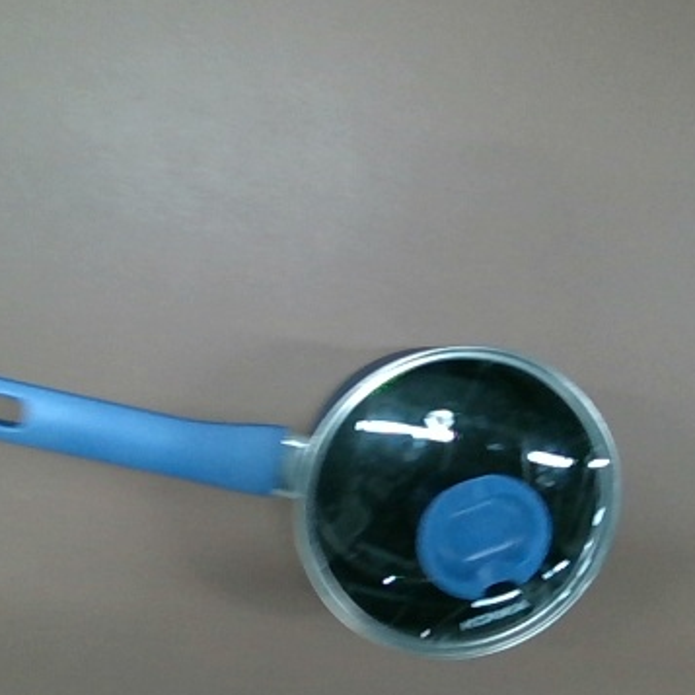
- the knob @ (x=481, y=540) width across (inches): 2.6
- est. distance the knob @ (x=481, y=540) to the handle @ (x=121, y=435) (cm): 18.3
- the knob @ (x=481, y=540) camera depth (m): 0.357
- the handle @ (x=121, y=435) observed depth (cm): 37.6
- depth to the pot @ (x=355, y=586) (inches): 16.1
